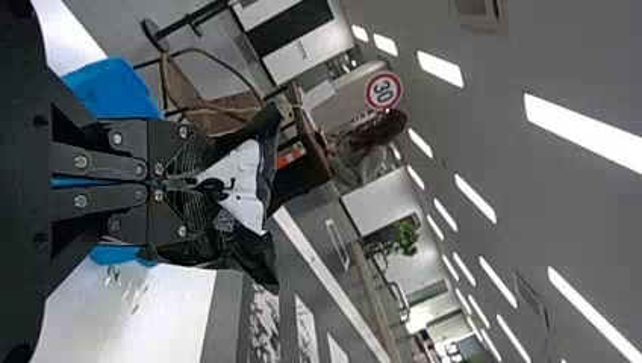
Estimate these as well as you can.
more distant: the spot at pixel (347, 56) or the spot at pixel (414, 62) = spot at pixel (347, 56)
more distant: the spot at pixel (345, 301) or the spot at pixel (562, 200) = spot at pixel (345, 301)
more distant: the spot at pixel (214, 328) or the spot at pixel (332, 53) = spot at pixel (332, 53)
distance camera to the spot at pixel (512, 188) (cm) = 392
